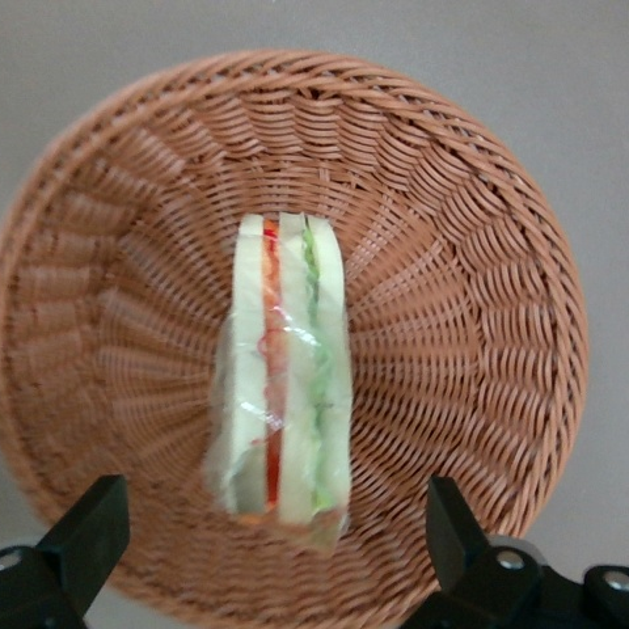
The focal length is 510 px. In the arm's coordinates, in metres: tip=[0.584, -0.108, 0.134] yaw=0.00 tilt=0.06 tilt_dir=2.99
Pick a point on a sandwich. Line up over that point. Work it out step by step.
Sandwich: at (283, 380)
Where the gripper would land: (287, 462)
Offset right in the image ≈ -0.002 m
Offset up in the image ≈ 0.025 m
Image right, in the arm's axes = (cos(yaw), sin(yaw)) = (cos(0.00), sin(0.00)) = (1.000, 0.000)
Image up, in the arm's axes = (-sin(yaw), cos(yaw)) = (0.000, 1.000)
Move = offset right · image right + offset up · image up = -0.002 · (1.000, 0.000) + 0.025 · (0.000, 1.000) = (-0.002, 0.025) m
New position = tip + move = (0.584, -0.108) + (-0.002, 0.025) = (0.582, -0.083) m
Length of the move = √((-0.002)² + 0.025²) = 0.025 m
Lined up already (within 0.02 m)? 0.025 ≥ 0.02, so no
